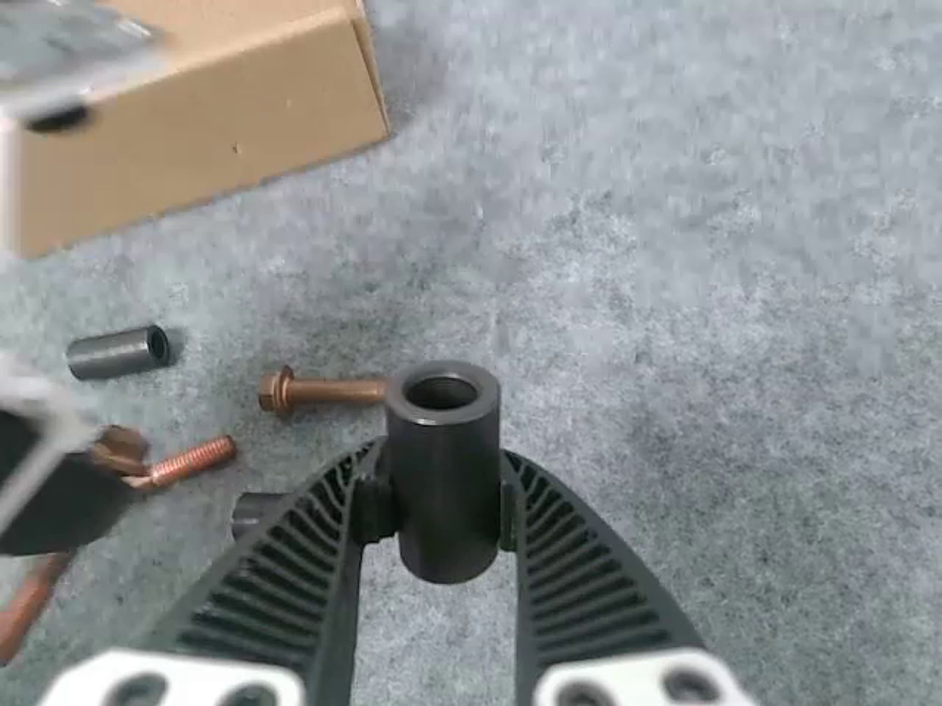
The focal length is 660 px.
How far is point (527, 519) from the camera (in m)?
0.109
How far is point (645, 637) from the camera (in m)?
0.084
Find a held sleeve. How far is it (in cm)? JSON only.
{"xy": [442, 443], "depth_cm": 10.8}
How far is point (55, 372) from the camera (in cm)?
28.3
